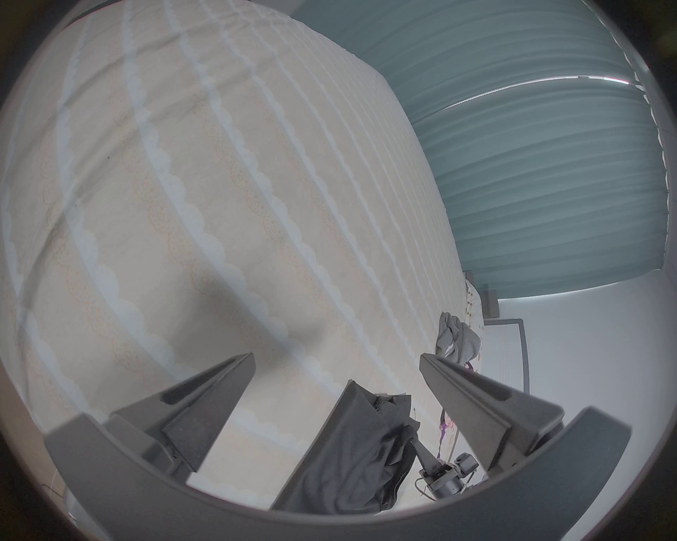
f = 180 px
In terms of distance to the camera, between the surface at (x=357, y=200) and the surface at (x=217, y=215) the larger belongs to the surface at (x=357, y=200).
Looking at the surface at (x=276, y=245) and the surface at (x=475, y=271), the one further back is the surface at (x=475, y=271).
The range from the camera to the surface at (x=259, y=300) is 14.7 cm.
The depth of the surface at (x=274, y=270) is 16.2 cm.
